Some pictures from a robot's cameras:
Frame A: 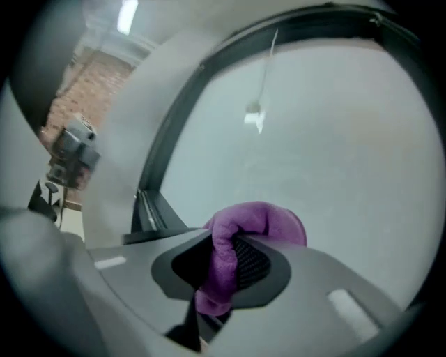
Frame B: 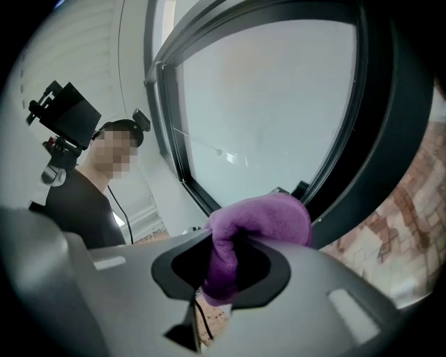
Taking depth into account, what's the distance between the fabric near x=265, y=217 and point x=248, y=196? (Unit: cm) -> 35.0 centimetres
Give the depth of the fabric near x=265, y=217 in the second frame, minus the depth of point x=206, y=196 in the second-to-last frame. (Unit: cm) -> -14.9 centimetres
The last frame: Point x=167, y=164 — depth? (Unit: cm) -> 121.0 centimetres
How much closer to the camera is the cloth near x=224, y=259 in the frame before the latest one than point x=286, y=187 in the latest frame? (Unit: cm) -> 20.2 centimetres
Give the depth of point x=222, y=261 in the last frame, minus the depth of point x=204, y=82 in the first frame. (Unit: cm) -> -37.8 centimetres
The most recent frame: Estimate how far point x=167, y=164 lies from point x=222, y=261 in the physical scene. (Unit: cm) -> 134.3 centimetres
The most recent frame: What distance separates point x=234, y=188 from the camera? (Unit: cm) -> 49.2 centimetres
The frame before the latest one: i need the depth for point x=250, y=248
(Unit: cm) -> 7.0 centimetres
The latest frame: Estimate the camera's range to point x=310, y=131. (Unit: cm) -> 18.0 centimetres
